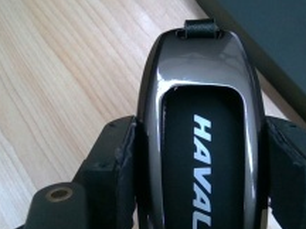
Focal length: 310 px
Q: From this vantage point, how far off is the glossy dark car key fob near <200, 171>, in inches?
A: 3.1 in
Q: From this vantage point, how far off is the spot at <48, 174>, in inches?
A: 8.7 in
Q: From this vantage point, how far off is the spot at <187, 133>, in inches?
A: 3.2 in
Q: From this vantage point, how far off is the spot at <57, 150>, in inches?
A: 8.8 in
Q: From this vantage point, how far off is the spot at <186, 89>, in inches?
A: 3.3 in
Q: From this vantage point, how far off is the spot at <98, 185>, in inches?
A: 2.6 in
